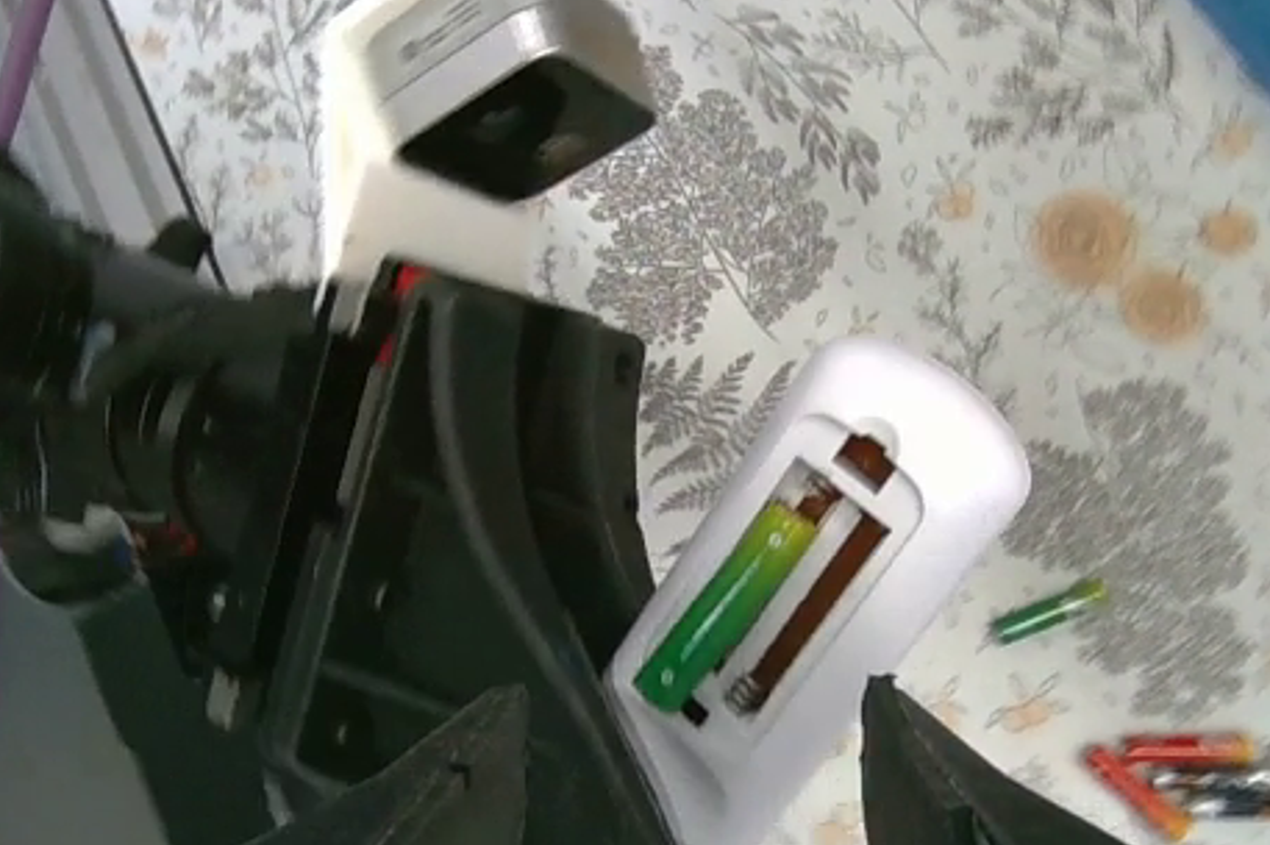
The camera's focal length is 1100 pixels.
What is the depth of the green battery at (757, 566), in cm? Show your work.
Physical size ≈ 5.2 cm
Endpoints: (652, 705), (821, 484)
Size in the image = √((821 − 652)² + (705 − 484)²) = 278 px
Depth = focal length × physical size / size in the image = 1100 × 5.2 / 278 = 20.6 cm
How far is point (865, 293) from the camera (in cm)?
44.5
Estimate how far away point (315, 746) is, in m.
0.212
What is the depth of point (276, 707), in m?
0.211
